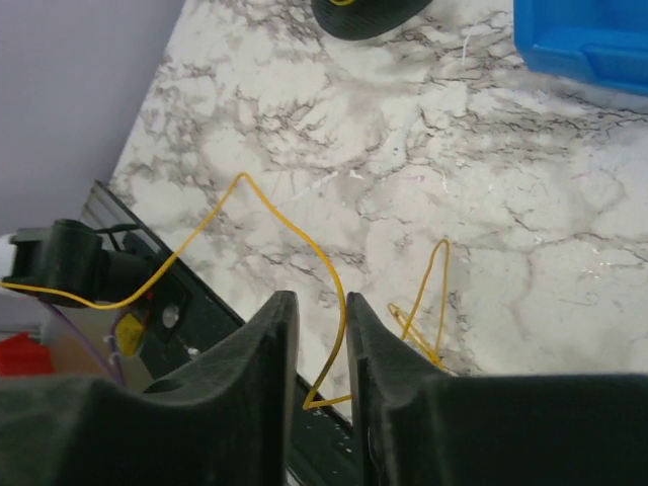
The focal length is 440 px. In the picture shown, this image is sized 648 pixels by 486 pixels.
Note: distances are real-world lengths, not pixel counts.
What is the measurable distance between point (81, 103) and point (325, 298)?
1.864 feet

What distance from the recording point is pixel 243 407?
6.6 cm

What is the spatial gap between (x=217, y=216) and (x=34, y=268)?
192mm

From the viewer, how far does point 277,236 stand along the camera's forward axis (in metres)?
0.44

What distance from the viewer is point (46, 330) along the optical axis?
763 mm

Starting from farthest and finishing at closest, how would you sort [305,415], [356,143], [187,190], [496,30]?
[187,190] → [356,143] → [305,415] → [496,30]

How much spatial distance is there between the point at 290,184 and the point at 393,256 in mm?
148

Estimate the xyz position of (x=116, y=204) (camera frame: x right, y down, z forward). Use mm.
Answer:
(-320, -60, 685)

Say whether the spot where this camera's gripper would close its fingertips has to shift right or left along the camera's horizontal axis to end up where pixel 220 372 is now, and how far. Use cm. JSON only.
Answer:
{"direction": "left", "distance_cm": 1.8}

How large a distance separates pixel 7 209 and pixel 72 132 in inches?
6.15

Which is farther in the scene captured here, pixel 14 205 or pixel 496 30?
pixel 14 205

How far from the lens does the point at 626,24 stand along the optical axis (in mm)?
263

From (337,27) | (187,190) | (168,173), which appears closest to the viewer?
(337,27)

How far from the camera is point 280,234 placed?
17.10 inches

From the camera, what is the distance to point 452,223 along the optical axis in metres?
0.32

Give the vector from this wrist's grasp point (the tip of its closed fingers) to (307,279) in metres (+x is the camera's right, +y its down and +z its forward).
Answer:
(-0.014, 0.014, 0.250)

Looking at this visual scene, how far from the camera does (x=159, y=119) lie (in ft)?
2.17

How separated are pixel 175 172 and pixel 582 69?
0.49m

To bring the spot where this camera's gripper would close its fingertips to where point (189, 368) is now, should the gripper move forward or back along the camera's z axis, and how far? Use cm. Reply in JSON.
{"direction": "back", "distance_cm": 6.3}

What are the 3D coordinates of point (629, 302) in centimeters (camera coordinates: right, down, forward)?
(17.0, 3.3, 23.8)

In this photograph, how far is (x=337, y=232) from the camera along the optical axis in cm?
38.8

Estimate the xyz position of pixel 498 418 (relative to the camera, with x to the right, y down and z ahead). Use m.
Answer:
(0.013, 0.013, 0.031)

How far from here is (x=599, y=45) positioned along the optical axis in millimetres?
223

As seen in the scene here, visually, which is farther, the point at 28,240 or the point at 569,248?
the point at 28,240

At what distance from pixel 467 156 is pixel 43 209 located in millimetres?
698

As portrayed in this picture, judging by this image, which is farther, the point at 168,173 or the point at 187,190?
the point at 168,173

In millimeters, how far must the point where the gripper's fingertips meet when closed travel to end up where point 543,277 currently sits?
183
